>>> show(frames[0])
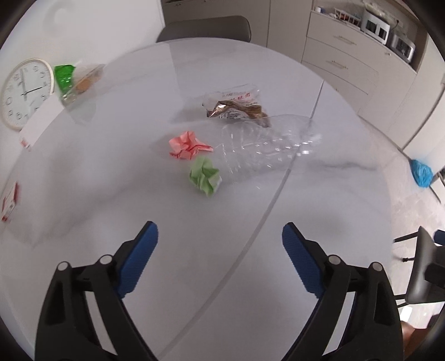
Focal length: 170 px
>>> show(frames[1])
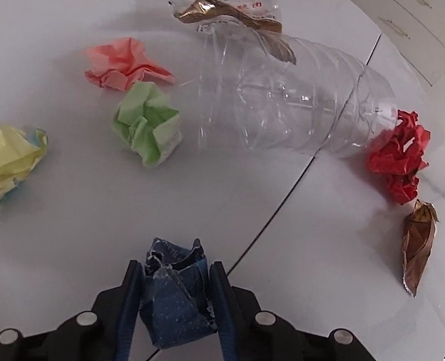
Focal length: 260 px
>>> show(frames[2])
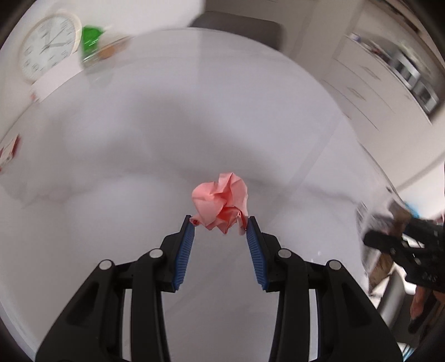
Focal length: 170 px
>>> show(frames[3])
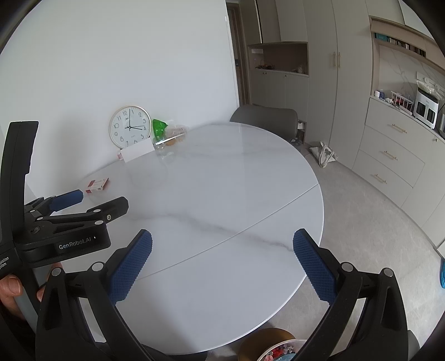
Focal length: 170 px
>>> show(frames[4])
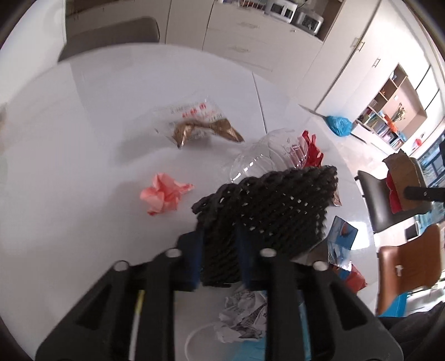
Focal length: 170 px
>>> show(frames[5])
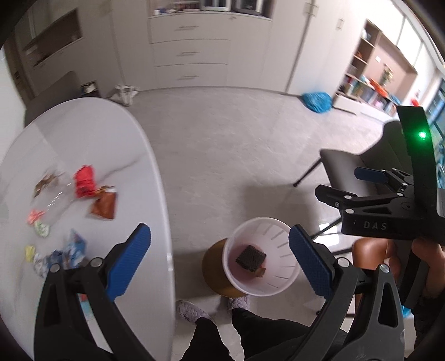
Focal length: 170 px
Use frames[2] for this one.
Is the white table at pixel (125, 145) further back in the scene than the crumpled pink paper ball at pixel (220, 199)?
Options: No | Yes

Yes

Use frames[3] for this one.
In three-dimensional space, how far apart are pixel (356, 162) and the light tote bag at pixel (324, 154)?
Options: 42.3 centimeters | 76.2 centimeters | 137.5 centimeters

42.3 centimeters

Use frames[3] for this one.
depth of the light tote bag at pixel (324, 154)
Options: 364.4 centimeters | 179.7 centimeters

179.7 centimeters

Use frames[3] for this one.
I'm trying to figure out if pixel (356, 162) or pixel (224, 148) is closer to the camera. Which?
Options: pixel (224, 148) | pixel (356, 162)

pixel (224, 148)

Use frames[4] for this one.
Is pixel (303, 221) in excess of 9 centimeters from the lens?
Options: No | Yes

Yes

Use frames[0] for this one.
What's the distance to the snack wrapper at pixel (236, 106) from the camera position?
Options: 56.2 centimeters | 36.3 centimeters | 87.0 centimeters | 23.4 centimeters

23.4 centimeters

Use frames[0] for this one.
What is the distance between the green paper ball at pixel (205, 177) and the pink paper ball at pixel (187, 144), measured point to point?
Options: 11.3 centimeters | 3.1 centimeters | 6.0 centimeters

6.0 centimeters

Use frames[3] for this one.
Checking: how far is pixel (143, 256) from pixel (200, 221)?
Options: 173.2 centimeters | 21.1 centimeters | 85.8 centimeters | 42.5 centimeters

42.5 centimeters

